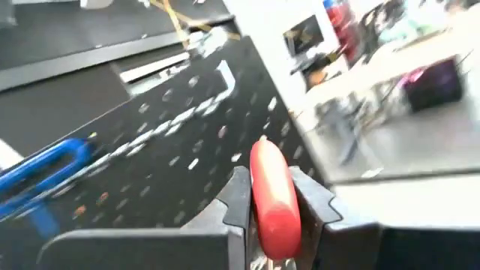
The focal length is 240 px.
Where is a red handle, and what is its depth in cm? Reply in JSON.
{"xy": [272, 184], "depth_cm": 8.1}
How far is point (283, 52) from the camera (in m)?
3.377
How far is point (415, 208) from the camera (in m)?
1.509
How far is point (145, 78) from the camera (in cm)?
360.2
